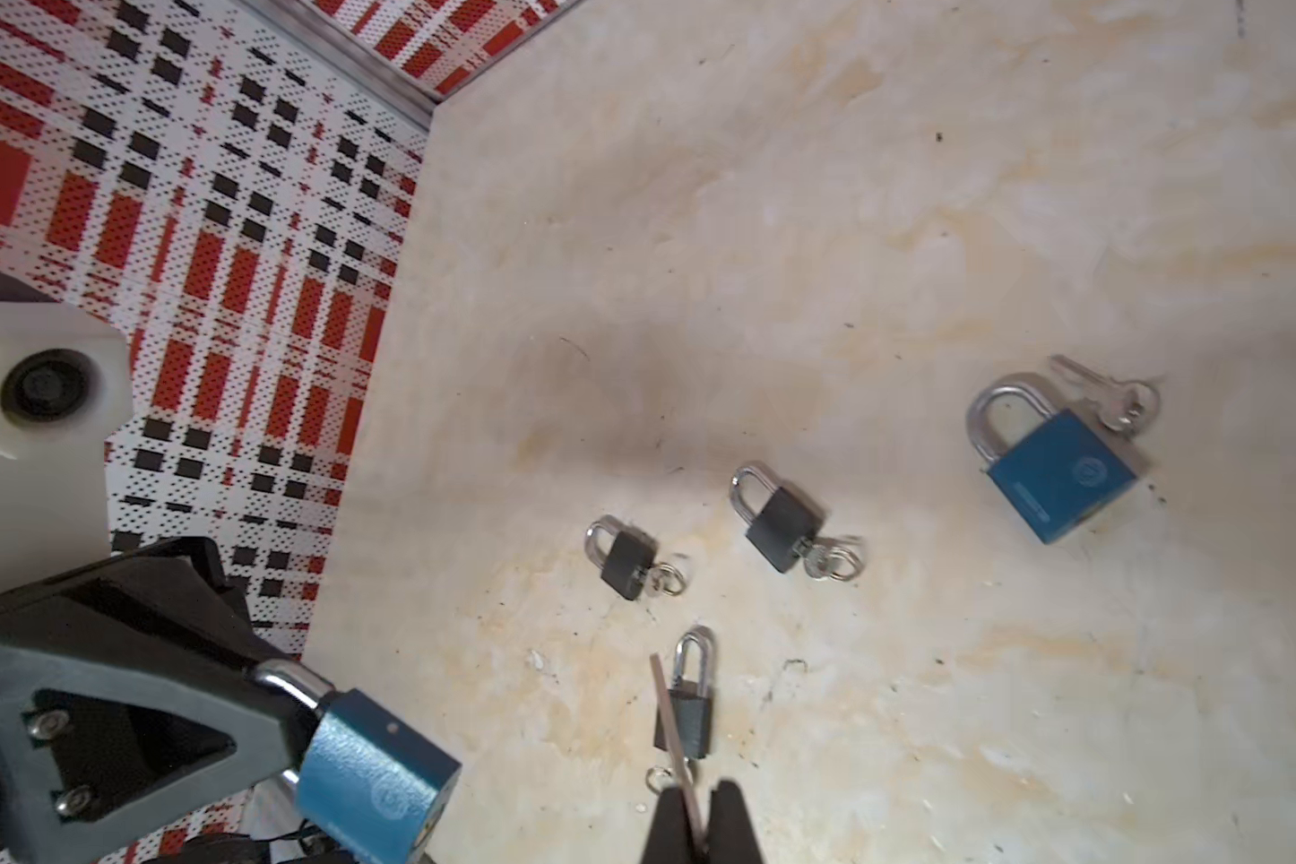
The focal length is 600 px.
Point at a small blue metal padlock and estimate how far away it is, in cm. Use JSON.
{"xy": [1063, 475], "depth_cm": 22.6}
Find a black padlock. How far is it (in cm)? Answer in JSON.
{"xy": [692, 695], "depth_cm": 32.1}
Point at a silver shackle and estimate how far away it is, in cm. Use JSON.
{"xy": [1021, 385], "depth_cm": 25.2}
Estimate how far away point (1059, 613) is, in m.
0.229
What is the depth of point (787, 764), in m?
0.286
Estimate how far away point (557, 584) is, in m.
0.422
